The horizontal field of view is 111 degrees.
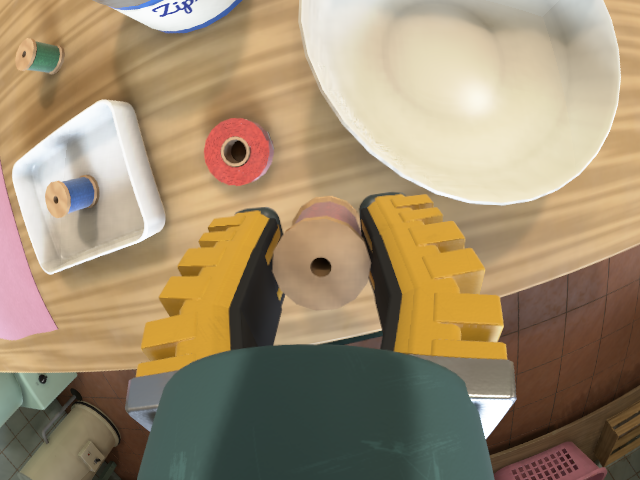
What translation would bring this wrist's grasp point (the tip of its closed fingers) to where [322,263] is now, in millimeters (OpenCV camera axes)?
(0, 4, 0)

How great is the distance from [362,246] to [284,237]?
25 mm

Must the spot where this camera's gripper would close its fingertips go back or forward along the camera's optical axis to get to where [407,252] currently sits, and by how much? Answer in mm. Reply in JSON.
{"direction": "back", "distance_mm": 33}

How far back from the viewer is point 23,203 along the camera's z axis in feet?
0.78

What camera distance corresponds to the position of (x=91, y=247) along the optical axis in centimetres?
27.3

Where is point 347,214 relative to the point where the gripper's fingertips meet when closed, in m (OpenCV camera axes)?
(0.009, -0.015, 0.009)

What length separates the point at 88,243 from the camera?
273mm

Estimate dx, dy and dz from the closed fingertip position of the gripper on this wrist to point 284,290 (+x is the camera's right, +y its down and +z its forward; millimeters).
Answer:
(-13, 12, -10)

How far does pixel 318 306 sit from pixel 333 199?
1.94 inches

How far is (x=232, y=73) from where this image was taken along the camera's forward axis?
226mm

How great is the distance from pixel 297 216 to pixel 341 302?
1.90 inches

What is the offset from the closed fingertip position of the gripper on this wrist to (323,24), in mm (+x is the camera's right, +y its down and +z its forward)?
(1, -133, 49)

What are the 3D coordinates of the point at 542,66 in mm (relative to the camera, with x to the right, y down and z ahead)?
(164, -128, 181)

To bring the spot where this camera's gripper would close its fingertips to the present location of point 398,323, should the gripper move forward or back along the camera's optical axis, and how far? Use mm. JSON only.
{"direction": "back", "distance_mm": 48}

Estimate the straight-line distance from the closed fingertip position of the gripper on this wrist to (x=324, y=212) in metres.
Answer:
0.01

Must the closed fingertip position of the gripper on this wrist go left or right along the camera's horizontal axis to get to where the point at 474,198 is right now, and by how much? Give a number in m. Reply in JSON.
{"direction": "right", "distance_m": 0.079}

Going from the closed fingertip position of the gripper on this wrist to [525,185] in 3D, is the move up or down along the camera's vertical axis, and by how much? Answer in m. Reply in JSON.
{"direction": "up", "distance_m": 0.037}

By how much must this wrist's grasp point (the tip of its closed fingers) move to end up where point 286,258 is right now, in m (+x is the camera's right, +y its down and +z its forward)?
(-0.012, 0.001, -0.013)

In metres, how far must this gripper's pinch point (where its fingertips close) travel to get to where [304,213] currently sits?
0.02

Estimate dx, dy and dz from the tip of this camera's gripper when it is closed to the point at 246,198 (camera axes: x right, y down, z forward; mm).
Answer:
(-59, -37, 135)
